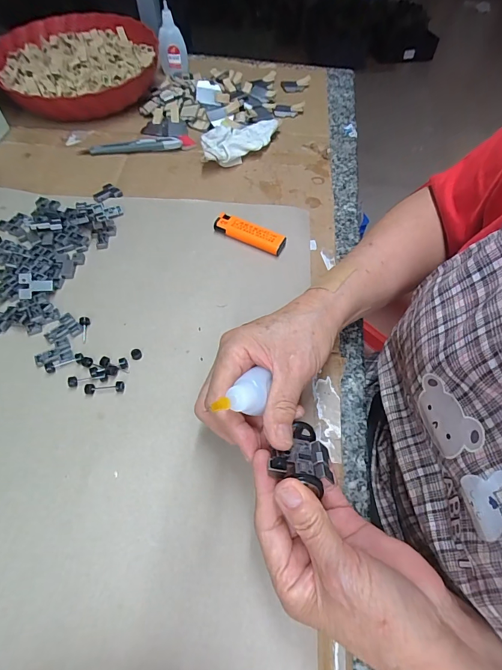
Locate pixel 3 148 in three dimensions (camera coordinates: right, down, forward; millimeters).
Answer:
(-326, -245, 495)

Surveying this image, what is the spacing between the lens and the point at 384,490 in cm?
29.2

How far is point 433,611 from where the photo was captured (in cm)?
17.7

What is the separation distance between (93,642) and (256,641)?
100mm

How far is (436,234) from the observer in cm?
32.5

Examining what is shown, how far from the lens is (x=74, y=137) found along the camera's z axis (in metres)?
0.509

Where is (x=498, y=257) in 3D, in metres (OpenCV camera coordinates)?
(0.148, -0.046, 0.205)

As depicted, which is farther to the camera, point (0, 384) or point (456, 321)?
point (0, 384)

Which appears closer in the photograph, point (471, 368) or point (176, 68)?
point (471, 368)

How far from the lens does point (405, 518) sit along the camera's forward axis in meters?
0.269

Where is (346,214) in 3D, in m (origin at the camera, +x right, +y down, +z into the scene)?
(0.122, -0.151, 0.448)

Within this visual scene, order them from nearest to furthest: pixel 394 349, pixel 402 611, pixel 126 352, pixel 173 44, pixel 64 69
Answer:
pixel 402 611 → pixel 394 349 → pixel 126 352 → pixel 64 69 → pixel 173 44

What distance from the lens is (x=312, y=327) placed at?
0.245m

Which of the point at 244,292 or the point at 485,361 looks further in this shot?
the point at 244,292

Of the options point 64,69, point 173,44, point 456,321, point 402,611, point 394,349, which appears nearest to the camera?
point 402,611

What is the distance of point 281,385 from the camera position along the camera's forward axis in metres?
0.232

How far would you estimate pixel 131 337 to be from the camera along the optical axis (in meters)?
0.339

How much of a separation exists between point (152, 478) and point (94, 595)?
3.02 inches

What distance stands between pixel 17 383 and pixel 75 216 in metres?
0.203

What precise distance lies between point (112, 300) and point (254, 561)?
0.268m

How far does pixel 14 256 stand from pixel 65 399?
181 mm

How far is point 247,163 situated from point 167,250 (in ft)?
0.580

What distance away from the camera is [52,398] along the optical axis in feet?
1.005
